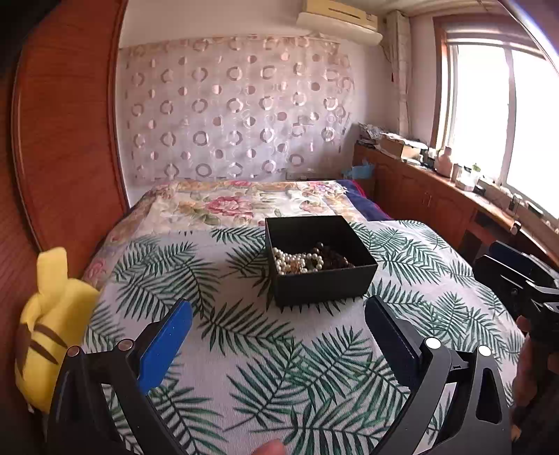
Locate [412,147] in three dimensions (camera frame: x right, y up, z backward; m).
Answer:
(1.130, 0.769, -1.450)

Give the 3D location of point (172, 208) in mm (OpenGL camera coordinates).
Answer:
(-578, 160, -1057)

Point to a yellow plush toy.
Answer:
(52, 314)

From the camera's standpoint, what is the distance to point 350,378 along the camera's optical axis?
0.177 metres

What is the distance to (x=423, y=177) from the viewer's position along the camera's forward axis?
1287mm

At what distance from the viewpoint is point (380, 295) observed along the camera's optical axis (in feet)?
0.901

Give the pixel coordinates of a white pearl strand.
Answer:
[297, 261]

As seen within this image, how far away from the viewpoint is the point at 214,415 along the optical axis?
14.0cm

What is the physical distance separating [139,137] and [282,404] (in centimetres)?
228.3

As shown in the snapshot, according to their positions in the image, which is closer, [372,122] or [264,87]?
[264,87]

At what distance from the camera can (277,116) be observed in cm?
181.8

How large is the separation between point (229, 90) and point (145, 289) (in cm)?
196.2

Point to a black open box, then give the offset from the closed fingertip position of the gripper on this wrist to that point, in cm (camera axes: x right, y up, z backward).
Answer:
(321, 282), offset (4.9, -1.7, -11.1)

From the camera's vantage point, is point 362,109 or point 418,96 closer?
point 418,96

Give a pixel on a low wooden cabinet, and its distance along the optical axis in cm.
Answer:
(436, 203), 119.4 cm

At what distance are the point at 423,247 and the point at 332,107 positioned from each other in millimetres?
1976

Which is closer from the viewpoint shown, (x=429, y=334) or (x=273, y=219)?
(x=429, y=334)

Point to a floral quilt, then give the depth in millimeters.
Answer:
(237, 207), 1142 millimeters

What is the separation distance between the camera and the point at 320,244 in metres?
0.308

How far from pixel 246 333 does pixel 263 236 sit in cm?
19.6

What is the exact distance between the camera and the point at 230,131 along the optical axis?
1810 millimetres

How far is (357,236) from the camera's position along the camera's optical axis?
0.967 ft

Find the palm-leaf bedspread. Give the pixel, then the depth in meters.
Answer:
(279, 368), 0.190 meters
